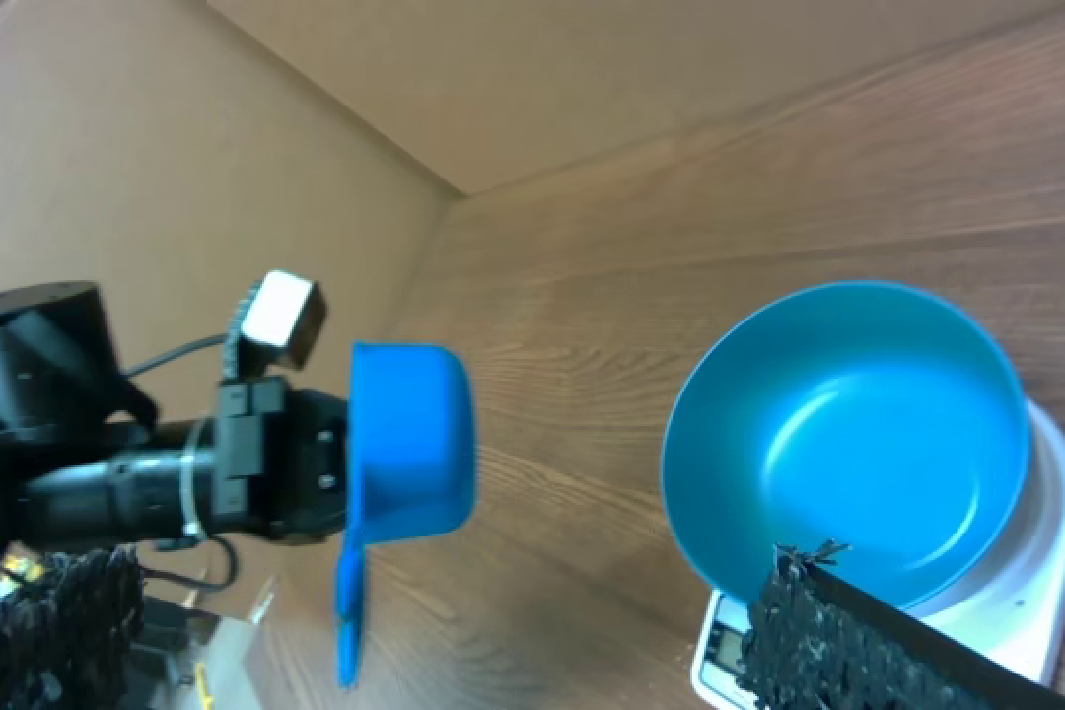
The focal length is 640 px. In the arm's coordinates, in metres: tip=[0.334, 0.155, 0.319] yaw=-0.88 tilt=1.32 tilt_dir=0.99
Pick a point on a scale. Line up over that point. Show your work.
Scale: pixel (1000, 610)
Where the gripper would land: below the picture
Error right in the picture ~ 0.016 m
Error up in the picture ~ 0.070 m
Picture right, in the arm's axes = (cos(yaw), sin(yaw)) = (cos(-0.88), sin(-0.88)) = (0.637, -0.771)
Picture up, in the arm's axes = (-sin(yaw), cos(yaw)) = (0.771, 0.637)
Move = error right * picture right + error up * picture up = 0.016 * (0.637, -0.771) + 0.070 * (0.771, 0.637) = (0.064, 0.032) m
Goal = tip + move = (0.334, 0.155) + (0.064, 0.032) = (0.398, 0.187) m
Distance to move = sqrt(0.064**2 + 0.032**2) = 0.072 m
Already lined up (within 0.02 m)? 0.072 >= 0.02, so no
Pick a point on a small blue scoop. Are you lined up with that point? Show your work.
Small blue scoop: pixel (413, 436)
Where the gripper would land: below the picture
Error right in the picture ~ -0.090 m
Error up in the picture ~ 0.103 m
Picture right, in the arm's axes = (cos(yaw), sin(yaw)) = (cos(-0.88), sin(-0.88)) = (0.637, -0.771)
Picture up, in the arm's axes = (-sin(yaw), cos(yaw)) = (0.771, 0.637)
Move = error right * picture right + error up * picture up = -0.090 * (0.637, -0.771) + 0.103 * (0.771, 0.637) = (0.022, 0.135) m
Goal = tip + move = (0.334, 0.155) + (0.022, 0.135) = (0.356, 0.290) m
Distance to move = sqrt(0.022**2 + 0.135**2) = 0.137 m
Lined up (within 0.02 m)? 0.137 >= 0.02, so no
